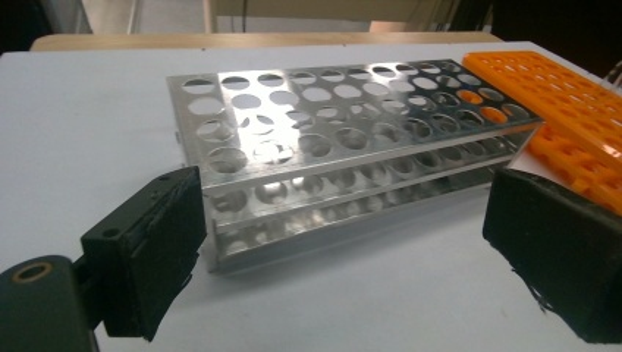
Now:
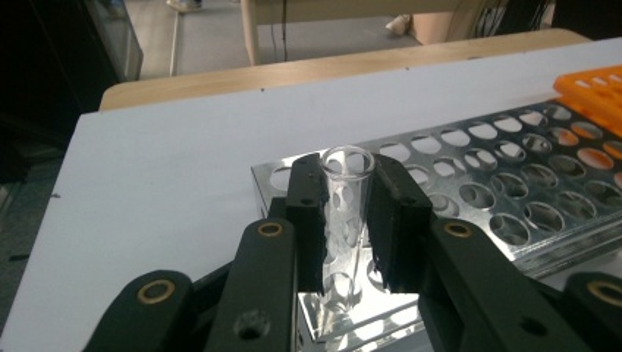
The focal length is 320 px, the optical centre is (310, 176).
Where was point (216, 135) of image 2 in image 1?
[150, 81]
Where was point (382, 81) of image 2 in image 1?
[319, 52]
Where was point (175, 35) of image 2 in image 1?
[130, 20]
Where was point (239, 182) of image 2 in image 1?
[168, 119]
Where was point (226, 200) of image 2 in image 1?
[152, 132]
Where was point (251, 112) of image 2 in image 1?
[189, 65]
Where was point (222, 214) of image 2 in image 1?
[146, 143]
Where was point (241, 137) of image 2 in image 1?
hidden
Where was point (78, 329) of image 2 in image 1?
out of view
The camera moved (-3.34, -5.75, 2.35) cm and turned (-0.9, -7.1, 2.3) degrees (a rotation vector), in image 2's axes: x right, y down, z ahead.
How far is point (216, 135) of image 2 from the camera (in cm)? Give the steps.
Same point in image 1: (150, 81)
Lens distortion: small
Without the rotation = (150, 81) rotated by (0.9, 7.1, -2.3) degrees = (193, 86)
Shift in y = 86 − 135 = -49 px
Pixels from centre = 86 − 176 = -90 px
Depth = (focal length × move down − pixels from centre × move ahead) / shift = (320 × (-5.75) − (-90) × 2.35) / (-49) = (-1840 − (-211.5)) / (-49) = -1628.5 / (-49) = 33.2 cm
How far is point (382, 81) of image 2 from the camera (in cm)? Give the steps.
Same point in image 1: (319, 52)
Lens distortion: small
Without the rotation = (319, 52) rotated by (0.9, 7.1, -2.3) degrees = (354, 44)
Shift in y = 44 − 81 = -37 px
Pixels from centre = 44 − 176 = -132 px
Depth = (focal length × move down − pixels from centre × move ahead) / shift = (320 × (-5.75) − (-132) × 2.35) / (-37) = (-1840 − (-310.2)) / (-37) = -1529.8 / (-37) = 41.3 cm
